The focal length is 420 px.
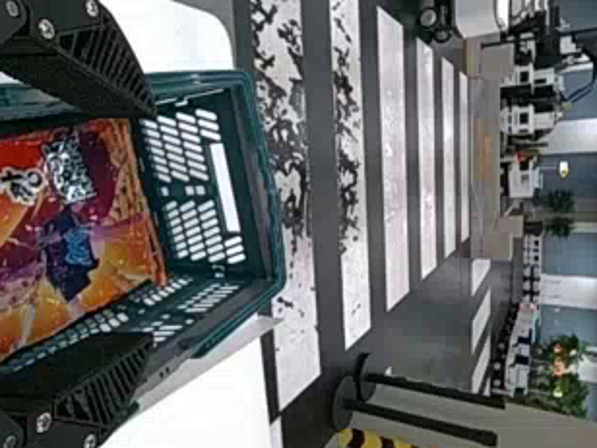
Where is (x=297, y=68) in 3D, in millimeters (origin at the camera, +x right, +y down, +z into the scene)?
(-4, -769, 2082)

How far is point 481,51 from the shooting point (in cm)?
566.9

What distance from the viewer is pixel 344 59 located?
8.249ft

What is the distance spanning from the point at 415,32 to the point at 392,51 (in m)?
0.692

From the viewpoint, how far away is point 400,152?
3406 millimetres

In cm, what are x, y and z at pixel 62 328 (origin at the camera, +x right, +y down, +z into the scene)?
(-19.2, 8.6, 34.5)

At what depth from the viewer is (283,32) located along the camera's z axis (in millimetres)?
1977

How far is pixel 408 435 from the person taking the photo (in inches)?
97.82

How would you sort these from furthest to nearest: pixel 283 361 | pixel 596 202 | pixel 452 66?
pixel 596 202 → pixel 452 66 → pixel 283 361

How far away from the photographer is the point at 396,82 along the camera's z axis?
10.759 ft

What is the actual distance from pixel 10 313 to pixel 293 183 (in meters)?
1.803

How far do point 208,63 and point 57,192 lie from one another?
0.280 meters

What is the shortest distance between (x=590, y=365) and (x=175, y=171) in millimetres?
13789

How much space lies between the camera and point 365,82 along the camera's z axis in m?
2.779

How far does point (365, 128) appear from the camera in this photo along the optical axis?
9.178 feet

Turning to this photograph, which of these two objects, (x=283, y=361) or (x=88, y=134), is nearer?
(x=88, y=134)

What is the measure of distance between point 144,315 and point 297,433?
2.046 meters

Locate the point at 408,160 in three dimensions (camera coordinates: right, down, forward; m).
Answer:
(0.934, -0.547, 3.570)

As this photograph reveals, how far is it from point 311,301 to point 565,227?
40.005 ft

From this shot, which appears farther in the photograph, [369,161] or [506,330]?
[506,330]

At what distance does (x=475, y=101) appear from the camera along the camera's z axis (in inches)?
241.54

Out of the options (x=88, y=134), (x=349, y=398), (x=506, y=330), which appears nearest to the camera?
(x=88, y=134)

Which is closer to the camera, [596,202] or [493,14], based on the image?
[493,14]
